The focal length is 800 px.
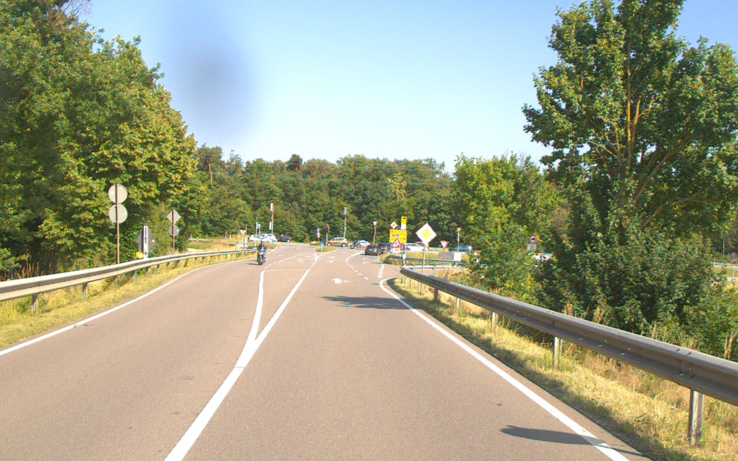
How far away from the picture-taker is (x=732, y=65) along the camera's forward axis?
16.6 metres

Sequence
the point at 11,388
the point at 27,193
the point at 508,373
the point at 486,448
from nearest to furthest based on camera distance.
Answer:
1. the point at 486,448
2. the point at 11,388
3. the point at 508,373
4. the point at 27,193

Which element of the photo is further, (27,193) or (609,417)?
(27,193)

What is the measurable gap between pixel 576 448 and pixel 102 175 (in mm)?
36590

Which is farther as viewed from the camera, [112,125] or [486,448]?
[112,125]

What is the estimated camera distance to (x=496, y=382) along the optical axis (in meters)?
9.28

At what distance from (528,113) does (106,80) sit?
1038 cm

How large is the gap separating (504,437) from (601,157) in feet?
40.6

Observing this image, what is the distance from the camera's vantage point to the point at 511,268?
37468mm

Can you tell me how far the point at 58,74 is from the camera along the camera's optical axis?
20.0m

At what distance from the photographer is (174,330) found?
14.1m

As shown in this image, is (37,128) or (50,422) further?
(37,128)

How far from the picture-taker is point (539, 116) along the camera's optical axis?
1835 cm

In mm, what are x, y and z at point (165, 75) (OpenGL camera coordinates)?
(-5211, 3779, -20415)

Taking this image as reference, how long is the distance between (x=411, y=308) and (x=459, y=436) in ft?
44.2

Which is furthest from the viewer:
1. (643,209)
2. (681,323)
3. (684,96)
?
(643,209)

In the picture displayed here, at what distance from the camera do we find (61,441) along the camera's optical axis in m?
6.09

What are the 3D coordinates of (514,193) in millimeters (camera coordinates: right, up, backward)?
(12954, 3130, -71330)

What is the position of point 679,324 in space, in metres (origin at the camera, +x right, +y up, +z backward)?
(5.50, -1.59, -14.26)

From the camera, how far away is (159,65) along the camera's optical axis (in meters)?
19.8

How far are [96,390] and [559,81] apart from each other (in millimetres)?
11735

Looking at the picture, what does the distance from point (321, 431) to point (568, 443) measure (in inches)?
79.3

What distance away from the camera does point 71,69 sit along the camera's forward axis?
20.1 meters
